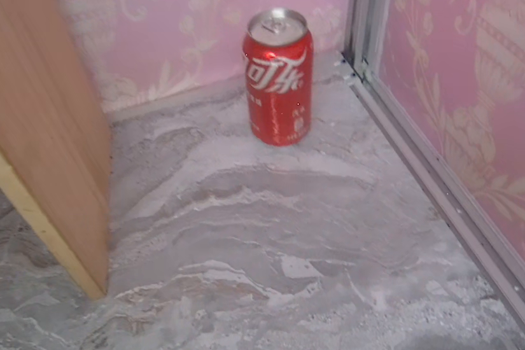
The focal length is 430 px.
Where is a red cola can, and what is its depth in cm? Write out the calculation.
Pixel: (277, 46)
Edges: (245, 77), (312, 77)
Size in pixels = 312 − 245 = 67 px
Physical size ≈ 6.1 cm
Distance from the camera = focal length × physical size ÷ size in pixels = 430 × 6.1 ÷ 67 = 39.1 cm
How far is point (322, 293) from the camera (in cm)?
35.4
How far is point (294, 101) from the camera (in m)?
0.407
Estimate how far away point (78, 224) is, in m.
0.336
